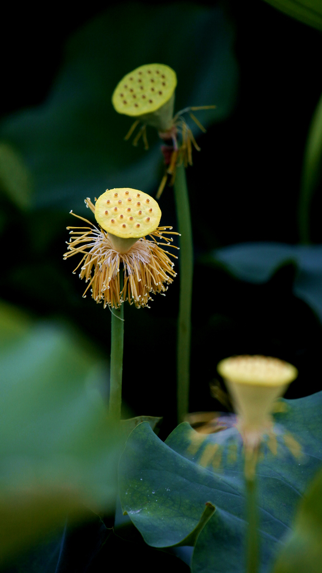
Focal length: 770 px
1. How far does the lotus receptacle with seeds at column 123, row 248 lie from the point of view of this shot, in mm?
417 millimetres
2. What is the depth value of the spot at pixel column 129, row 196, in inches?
16.2 inches
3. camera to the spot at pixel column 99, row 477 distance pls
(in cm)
26.9 centimetres
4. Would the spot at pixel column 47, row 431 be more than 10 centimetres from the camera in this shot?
Yes
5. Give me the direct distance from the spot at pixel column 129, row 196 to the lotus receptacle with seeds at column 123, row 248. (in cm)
2.8 centimetres
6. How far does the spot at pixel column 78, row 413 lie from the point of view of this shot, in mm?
282 millimetres
